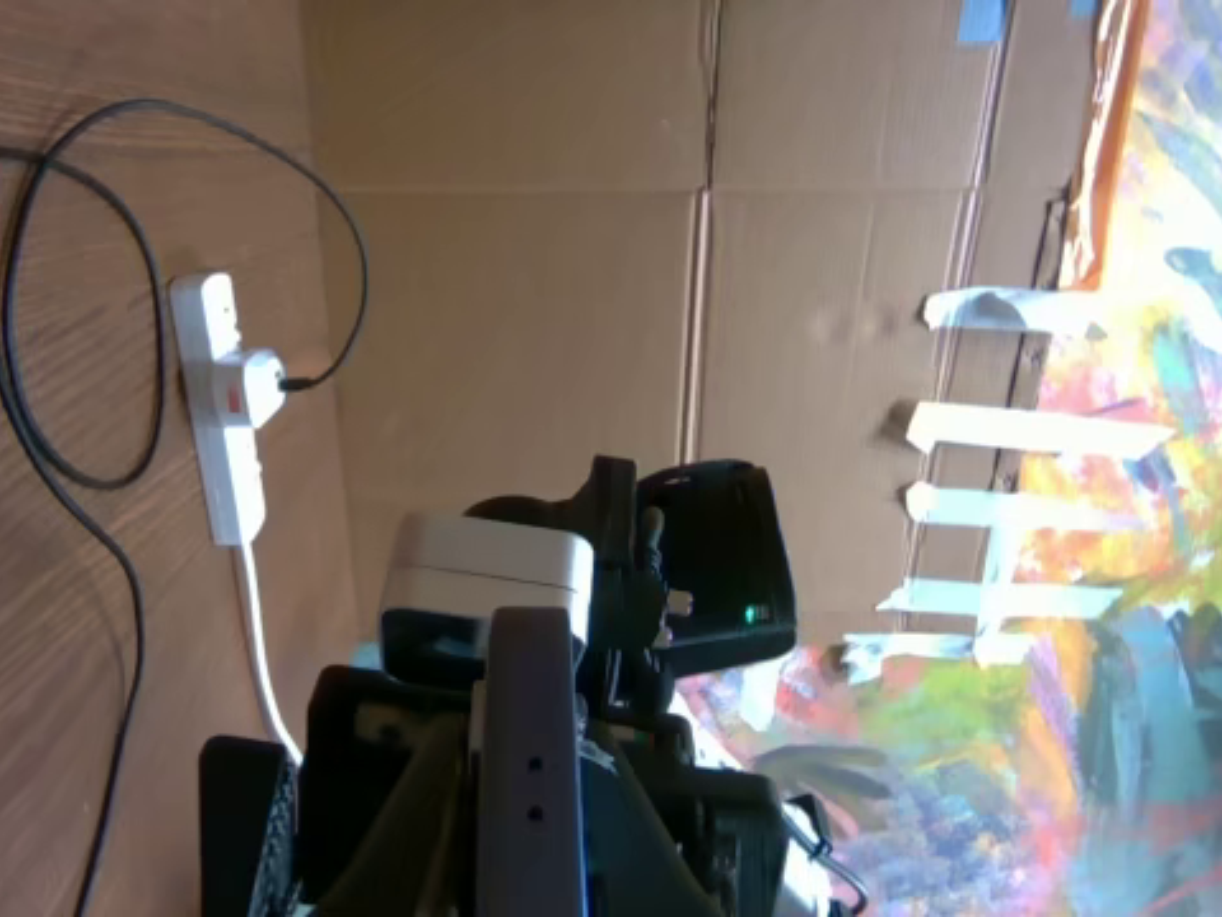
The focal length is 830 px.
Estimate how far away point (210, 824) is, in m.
0.184
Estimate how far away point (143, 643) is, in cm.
53.1
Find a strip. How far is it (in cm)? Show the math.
Position in the image: (1032, 431)
Endpoints: (910, 426), (1169, 436)
Span in the image = sqrt((1169 - 910)^2 + (436 - 426)^2) = 259 px
Real span: about 33.7 cm
Depth = focal length * real span / span in the image = 830 * 33.7 / 259 = 108.0 cm
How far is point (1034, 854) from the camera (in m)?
1.295
